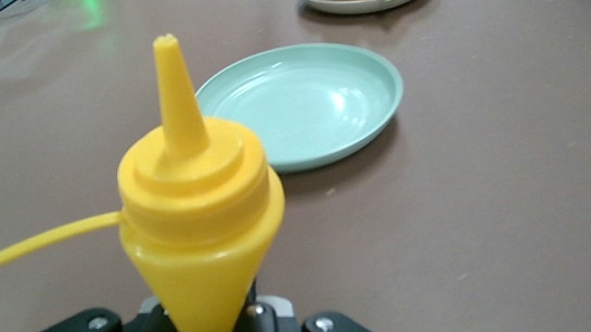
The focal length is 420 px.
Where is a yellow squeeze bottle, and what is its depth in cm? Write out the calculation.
Position in the image: (200, 188)
Endpoints: (119, 192), (274, 236)
Size in the image = sqrt((274 - 119)**2 + (236 - 192)**2) = 161 px
True size ~ 3.8 cm
Distance from the camera = focal length * true size / size in the image = 420 * 3.8 / 161 = 9.9 cm
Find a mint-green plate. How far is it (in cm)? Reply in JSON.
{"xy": [315, 101], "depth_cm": 41.1}
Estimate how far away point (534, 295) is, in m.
0.226
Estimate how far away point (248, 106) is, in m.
0.426
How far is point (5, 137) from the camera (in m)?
0.489
